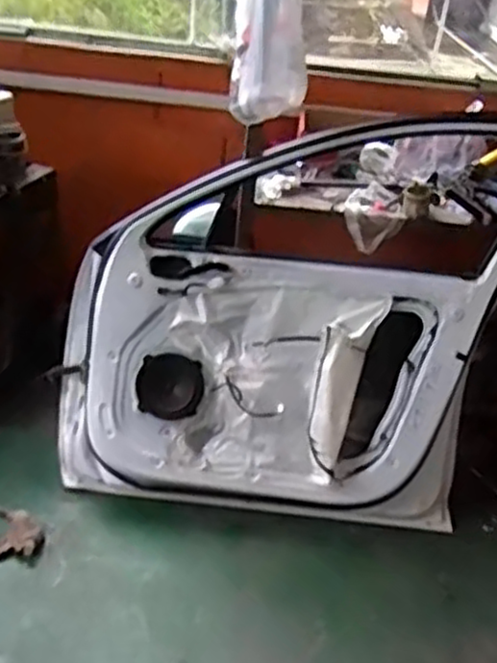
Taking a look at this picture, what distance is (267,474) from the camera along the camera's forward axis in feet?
6.11

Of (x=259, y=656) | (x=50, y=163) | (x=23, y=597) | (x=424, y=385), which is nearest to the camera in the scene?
(x=259, y=656)

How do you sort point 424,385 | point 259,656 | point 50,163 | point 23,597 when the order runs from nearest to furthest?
point 259,656
point 23,597
point 424,385
point 50,163

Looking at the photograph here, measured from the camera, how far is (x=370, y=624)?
5.340 feet

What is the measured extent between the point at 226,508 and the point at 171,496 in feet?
0.51

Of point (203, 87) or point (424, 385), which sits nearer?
point (424, 385)

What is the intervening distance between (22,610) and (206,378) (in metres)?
0.72

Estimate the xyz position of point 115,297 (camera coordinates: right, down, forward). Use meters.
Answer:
(-0.344, -0.086, 1.888)

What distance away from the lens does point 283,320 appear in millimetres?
1873

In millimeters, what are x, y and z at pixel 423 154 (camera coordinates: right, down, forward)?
(500, -502, 2076)

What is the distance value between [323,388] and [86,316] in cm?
66.2

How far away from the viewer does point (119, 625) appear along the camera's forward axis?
5.348ft

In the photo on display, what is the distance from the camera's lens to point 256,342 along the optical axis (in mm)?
1870

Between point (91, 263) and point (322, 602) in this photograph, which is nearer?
point (322, 602)

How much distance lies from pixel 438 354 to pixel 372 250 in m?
0.32

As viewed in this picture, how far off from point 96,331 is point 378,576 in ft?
3.17

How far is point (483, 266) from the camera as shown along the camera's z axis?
1.88 meters

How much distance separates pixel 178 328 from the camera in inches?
73.95

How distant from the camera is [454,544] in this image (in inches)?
75.65

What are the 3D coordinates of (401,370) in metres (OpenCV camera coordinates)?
(0.406, 0.104, 1.874)

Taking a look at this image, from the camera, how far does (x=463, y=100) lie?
88.68 inches

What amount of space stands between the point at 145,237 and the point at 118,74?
69.7cm

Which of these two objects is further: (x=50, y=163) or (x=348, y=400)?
(x=50, y=163)
